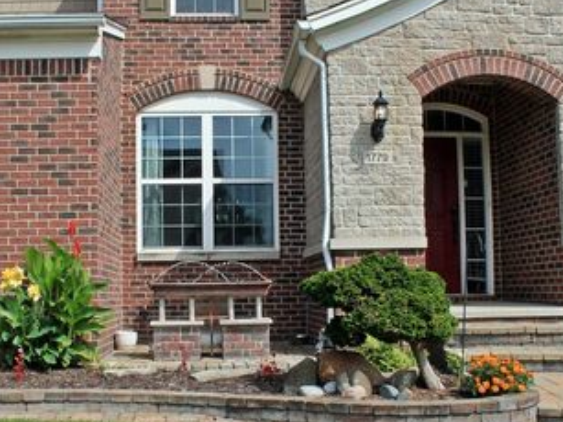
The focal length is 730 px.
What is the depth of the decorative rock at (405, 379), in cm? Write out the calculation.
Opposite edges: (388, 379), (418, 379)
Actual size ≈ 25.8 cm
Apparent size = 418 − 388 = 30 px
Depth = focal length × actual size ÷ apparent size = 730 × 25.8 ÷ 30 = 627.8 cm
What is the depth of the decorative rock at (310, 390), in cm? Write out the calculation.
Opposite edges: (298, 390), (324, 391)
Actual size ≈ 21.8 cm
Apparent size = √((324 − 298)² + (391 − 390)²) = 26 px
Depth = focal length × actual size ÷ apparent size = 730 × 21.8 ÷ 26 = 612.1 cm
